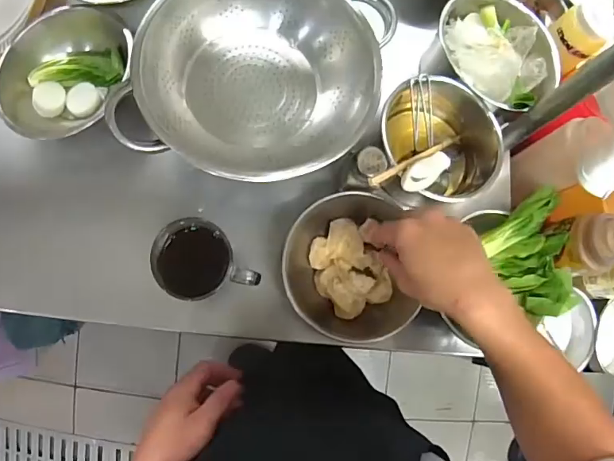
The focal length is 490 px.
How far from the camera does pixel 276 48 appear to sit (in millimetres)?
533

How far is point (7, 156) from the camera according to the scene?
1.742ft

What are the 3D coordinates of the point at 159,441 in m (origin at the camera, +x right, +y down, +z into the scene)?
(-0.134, 0.191, 0.403)

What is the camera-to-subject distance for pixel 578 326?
0.610 metres

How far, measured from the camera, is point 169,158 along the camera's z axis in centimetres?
56.4

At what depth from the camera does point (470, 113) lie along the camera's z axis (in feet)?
1.771

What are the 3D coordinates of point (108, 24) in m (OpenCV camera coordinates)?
(-0.223, -0.246, 0.501)

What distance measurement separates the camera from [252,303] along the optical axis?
543 millimetres

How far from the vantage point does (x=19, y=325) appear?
1.035 metres

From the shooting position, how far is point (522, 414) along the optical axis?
0.358 m

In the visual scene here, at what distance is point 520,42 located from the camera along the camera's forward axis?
52.7cm

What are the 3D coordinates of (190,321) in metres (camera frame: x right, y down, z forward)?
(-0.134, 0.103, 0.544)
